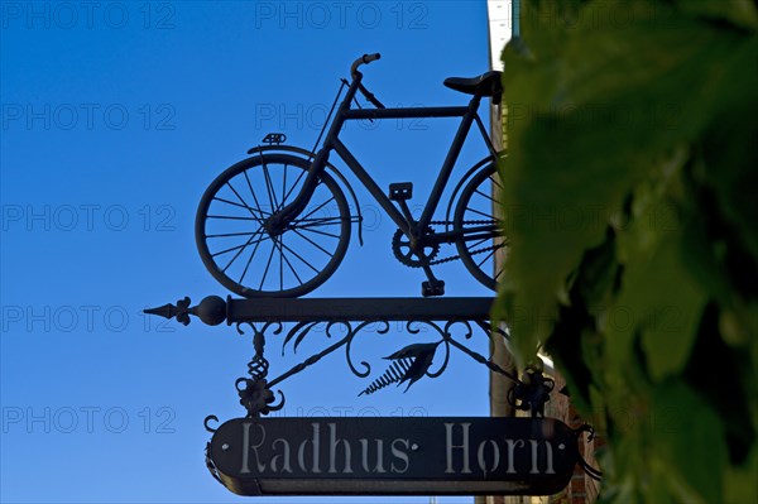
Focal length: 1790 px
Operator: What's the depth of the horizontal metal bar at (x=358, y=310) in this frame? [metres] Return JSON.
Robot: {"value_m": 4.30}
Operator: What's the depth of the decorative finial in this frame? [metres] Return JSON.
Robot: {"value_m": 4.35}
Operator: What's the depth of the hanging sign board in this frame? [metres] Return JSON.
Robot: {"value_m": 4.06}
Operator: how long is the thing, the hanging sign board
[metres] Return JSON.
Robot: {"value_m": 0.84}
